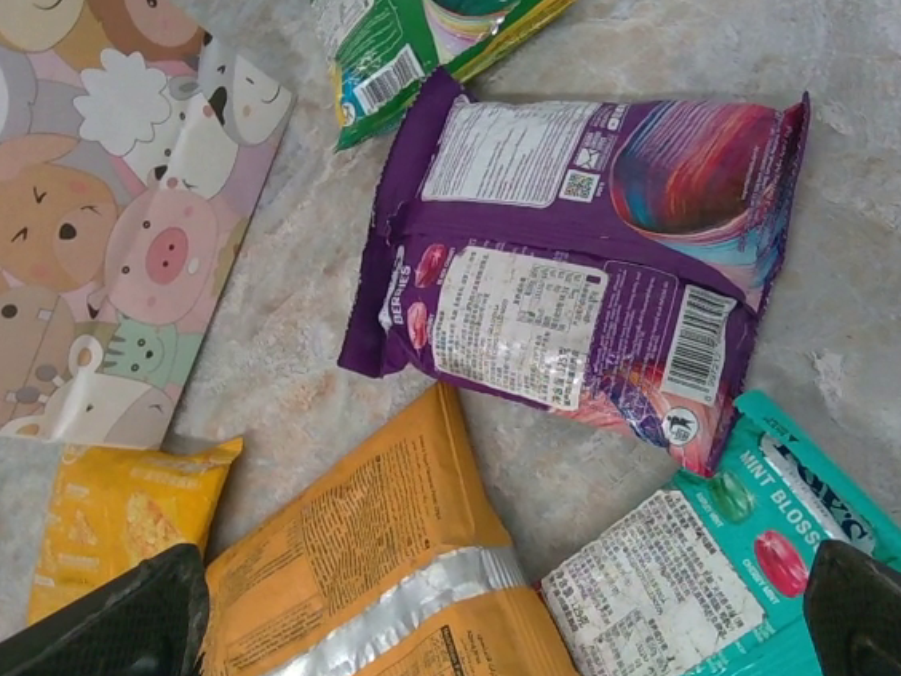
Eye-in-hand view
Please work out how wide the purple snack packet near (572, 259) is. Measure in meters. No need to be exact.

about 0.15 m

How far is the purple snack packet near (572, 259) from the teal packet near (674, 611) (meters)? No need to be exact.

about 0.11 m

